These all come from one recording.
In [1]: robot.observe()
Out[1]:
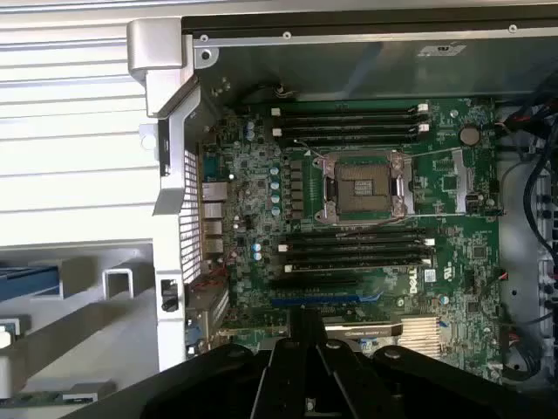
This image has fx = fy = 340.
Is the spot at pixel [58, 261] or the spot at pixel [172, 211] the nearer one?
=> The spot at pixel [172, 211] is in front.
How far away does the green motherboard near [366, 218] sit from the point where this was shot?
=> Approximately 359 mm.
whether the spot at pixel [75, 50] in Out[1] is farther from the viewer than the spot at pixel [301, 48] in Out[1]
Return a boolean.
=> True
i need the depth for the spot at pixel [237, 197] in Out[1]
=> It's roughly 358 mm from the lens.
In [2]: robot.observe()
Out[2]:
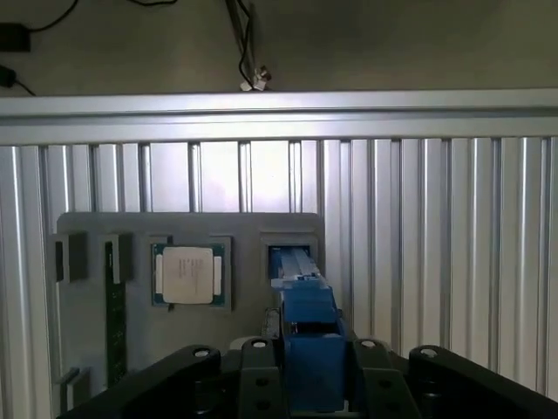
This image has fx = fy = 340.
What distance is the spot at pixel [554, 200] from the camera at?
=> 273 mm, roughly.
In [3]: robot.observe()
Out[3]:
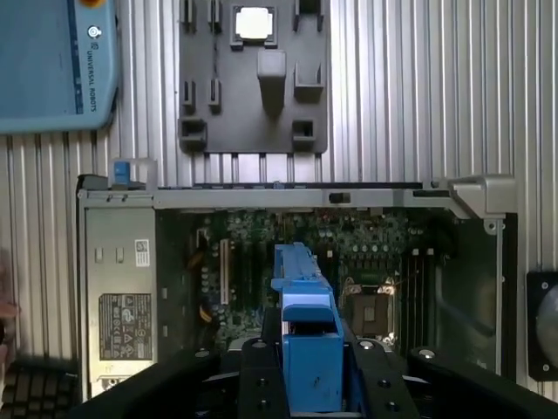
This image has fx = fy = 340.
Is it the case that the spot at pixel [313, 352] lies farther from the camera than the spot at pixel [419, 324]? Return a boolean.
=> False
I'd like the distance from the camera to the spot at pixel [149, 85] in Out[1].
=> Depth: 211 mm.
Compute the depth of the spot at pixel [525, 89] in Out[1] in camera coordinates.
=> 338 mm.
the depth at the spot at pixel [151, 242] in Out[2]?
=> 257 mm from the camera.
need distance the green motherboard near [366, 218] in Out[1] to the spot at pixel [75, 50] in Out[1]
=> Just about 366 mm.
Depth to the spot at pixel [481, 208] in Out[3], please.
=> Around 322 mm.
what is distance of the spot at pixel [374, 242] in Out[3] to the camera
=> Estimated at 471 mm.
